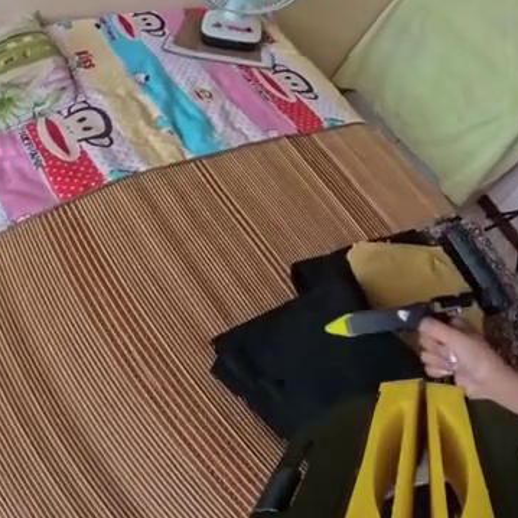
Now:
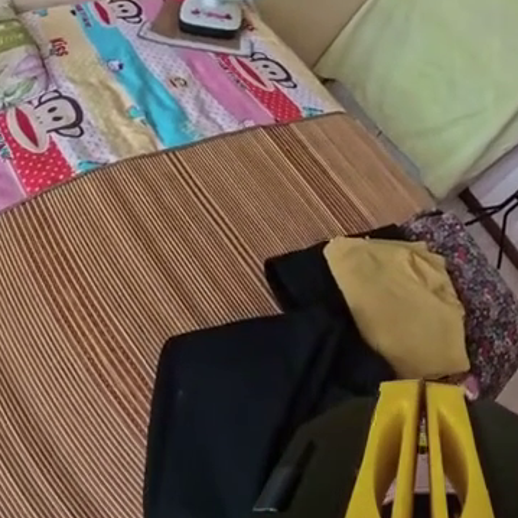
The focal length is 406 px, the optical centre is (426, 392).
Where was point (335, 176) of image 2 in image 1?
[356, 183]
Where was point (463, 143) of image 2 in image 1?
[481, 150]
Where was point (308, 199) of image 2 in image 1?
[330, 206]
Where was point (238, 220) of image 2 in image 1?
[265, 225]
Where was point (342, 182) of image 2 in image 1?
[363, 189]
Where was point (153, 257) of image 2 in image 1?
[184, 260]
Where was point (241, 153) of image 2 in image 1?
[266, 162]
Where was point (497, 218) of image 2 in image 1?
[515, 223]
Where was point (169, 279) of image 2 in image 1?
[199, 281]
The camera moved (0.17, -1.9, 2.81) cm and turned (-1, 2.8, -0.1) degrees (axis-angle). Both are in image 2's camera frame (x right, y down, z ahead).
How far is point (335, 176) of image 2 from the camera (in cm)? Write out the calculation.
Same point in image 1: (356, 183)
Lens distortion: too large to triangulate
Depth by eye ≈ 101.9 cm
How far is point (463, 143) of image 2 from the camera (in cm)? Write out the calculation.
Same point in image 1: (481, 150)
Lens distortion: too large to triangulate
Depth by eye ≈ 191.0 cm
